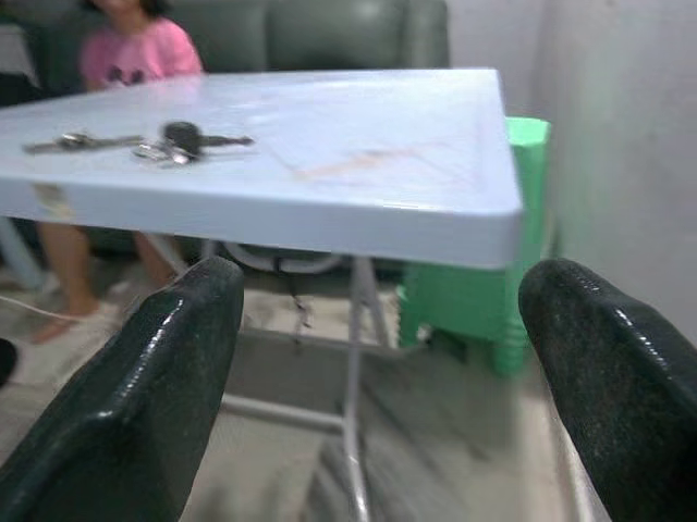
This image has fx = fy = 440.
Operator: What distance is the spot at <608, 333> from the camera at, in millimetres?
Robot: The depth is 71 millimetres.
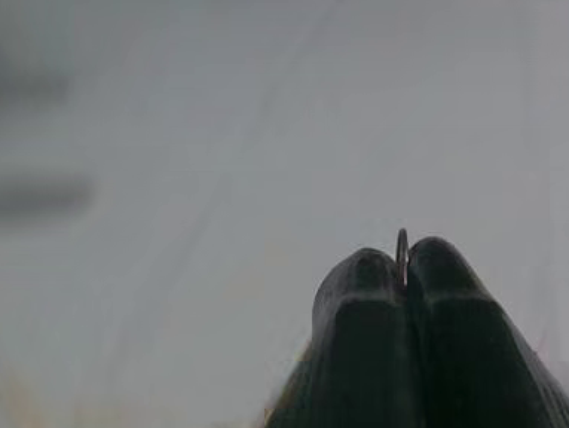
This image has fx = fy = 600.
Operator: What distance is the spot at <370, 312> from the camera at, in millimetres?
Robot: The depth is 70 millimetres.
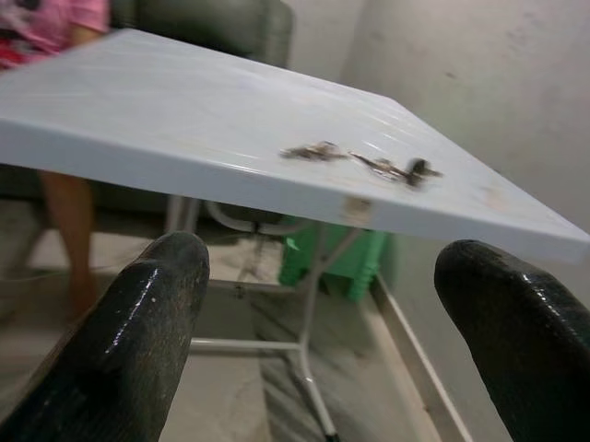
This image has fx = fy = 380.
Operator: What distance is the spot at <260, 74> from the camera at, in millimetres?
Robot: The depth is 848 millimetres.
